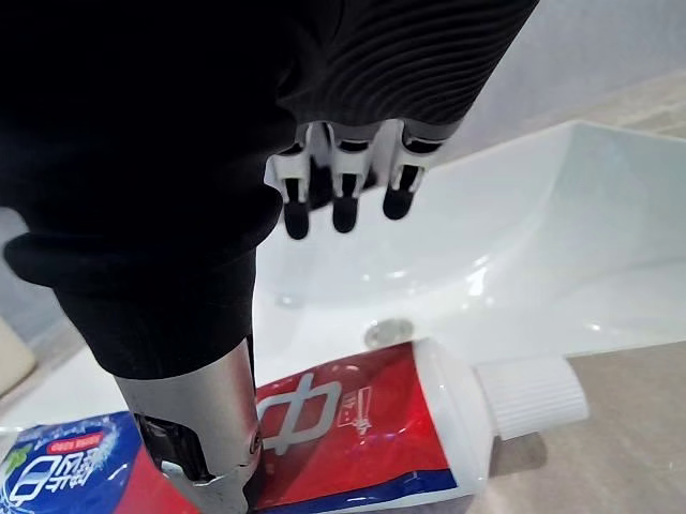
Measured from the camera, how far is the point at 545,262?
276 millimetres

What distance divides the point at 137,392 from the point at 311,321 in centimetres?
34.0

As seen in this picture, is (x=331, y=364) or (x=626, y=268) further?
(x=626, y=268)

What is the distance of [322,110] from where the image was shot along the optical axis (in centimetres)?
9.1

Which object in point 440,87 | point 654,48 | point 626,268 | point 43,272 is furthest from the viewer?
point 654,48

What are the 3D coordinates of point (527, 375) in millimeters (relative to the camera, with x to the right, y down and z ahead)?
(56, 31, 94)

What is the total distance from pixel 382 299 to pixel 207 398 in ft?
1.072

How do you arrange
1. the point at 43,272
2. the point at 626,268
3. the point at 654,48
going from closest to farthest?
the point at 43,272 → the point at 626,268 → the point at 654,48

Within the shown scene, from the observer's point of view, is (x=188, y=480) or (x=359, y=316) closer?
(x=188, y=480)

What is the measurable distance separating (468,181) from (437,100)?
10.71 inches

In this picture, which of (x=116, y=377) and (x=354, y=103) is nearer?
(x=116, y=377)

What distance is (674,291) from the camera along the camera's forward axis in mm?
178

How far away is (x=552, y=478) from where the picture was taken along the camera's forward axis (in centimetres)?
9.5

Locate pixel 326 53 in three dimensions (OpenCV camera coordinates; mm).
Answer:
(-2, -43, 64)

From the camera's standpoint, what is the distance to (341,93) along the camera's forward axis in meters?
0.086

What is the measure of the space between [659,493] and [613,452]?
1.5 centimetres

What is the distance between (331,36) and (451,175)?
30.4cm

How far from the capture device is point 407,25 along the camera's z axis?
6.6 centimetres

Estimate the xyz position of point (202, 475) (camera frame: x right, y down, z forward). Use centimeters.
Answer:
(-2.7, 4.2, 6.5)

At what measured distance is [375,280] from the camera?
38.0 cm

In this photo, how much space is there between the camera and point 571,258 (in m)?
0.251

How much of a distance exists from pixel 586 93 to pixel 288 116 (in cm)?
45.6

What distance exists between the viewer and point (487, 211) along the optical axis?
0.333 m
